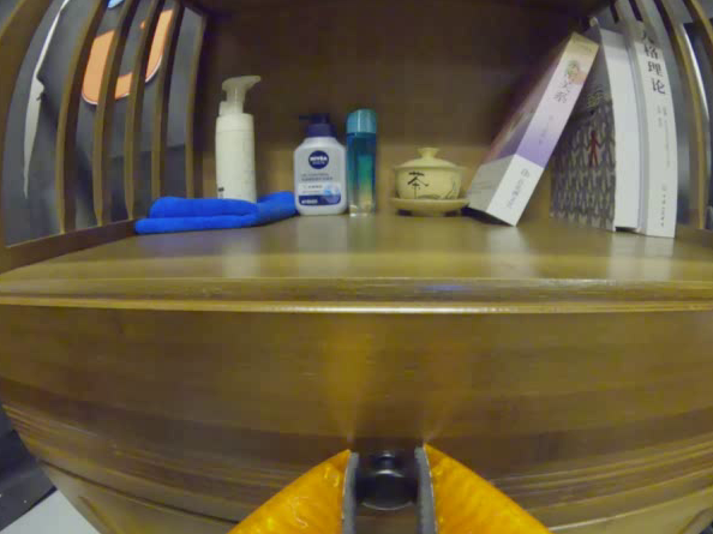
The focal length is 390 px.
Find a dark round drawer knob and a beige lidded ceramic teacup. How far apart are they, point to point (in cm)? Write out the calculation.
Dark round drawer knob: pixel (385, 487), depth ~ 11.9 cm
Beige lidded ceramic teacup: pixel (430, 178), depth ~ 36.7 cm
Difference across the image ~ 21.8 cm
Depth difference = 36.7 - 11.9 = 24.8 cm
Total distance = sqrt(difference across the image**2 + depth difference**2) = sqrt(21.8**2 + 24.8**2) = 33.0 cm
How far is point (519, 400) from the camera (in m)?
0.129
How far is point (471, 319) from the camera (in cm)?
12.0
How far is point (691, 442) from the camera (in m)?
0.135
